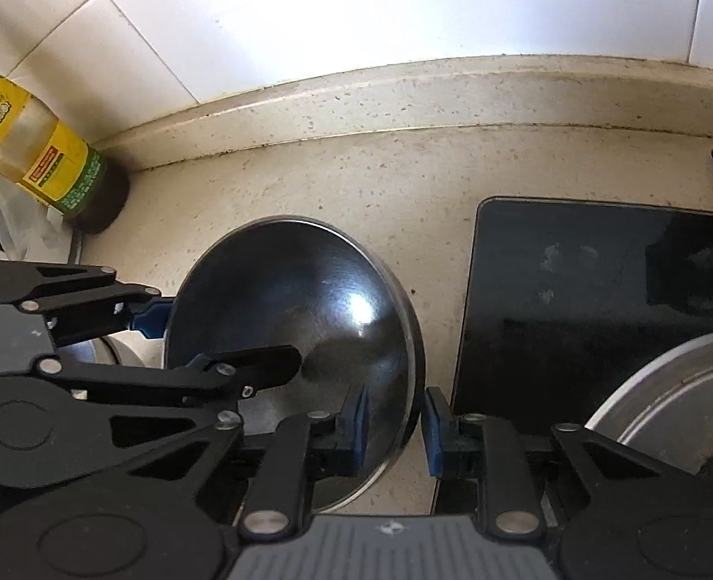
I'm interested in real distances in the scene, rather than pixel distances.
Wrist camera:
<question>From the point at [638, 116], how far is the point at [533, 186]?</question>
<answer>About 0.079 m</answer>
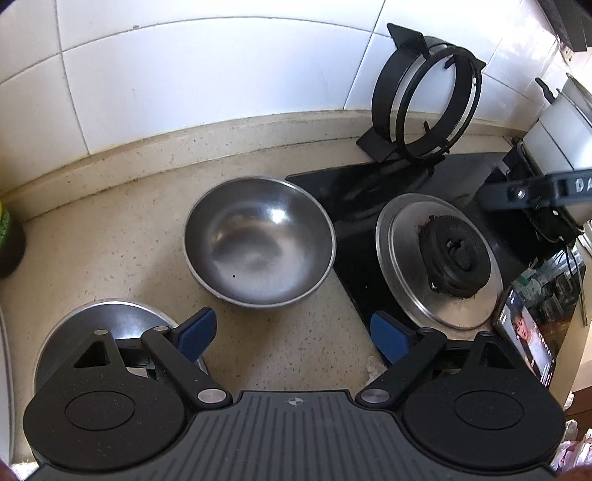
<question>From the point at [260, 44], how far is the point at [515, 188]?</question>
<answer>About 0.259 m</answer>
